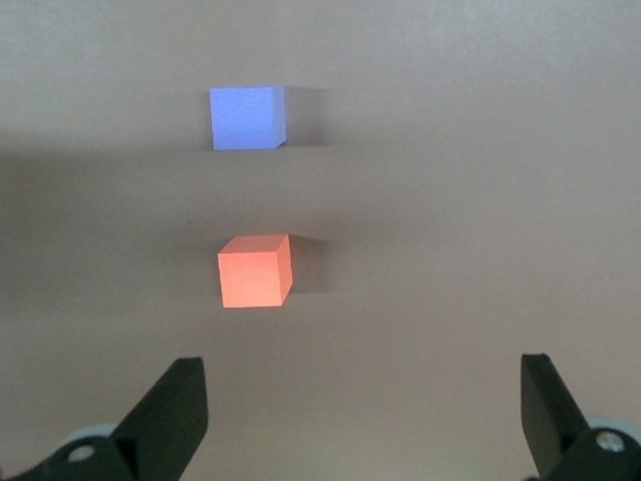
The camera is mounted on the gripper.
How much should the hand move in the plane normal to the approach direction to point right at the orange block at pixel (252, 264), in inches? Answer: left by 5.3 in and down by 3.2 in
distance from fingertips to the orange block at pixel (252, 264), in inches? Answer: 16.1 in
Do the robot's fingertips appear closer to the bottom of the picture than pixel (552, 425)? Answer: no
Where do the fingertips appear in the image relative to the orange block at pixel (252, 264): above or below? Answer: below
